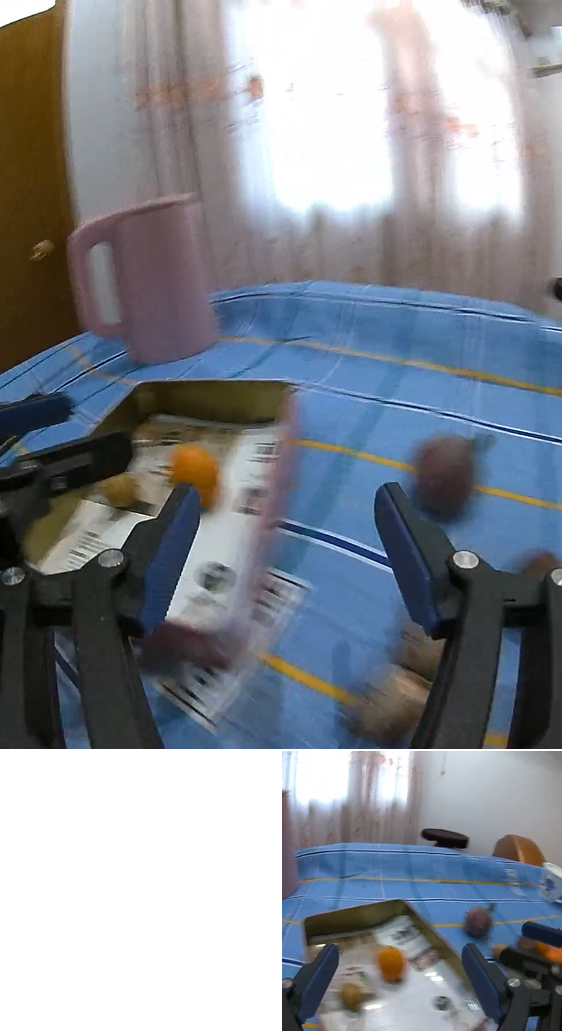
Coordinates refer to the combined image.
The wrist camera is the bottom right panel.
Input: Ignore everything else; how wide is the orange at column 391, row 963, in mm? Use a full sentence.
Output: A grasp on the orange at column 391, row 963 requires a jaw opening of about 29mm.
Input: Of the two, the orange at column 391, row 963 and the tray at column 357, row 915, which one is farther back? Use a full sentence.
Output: Of the orange at column 391, row 963 and the tray at column 357, row 915, the camera is farther from the tray.
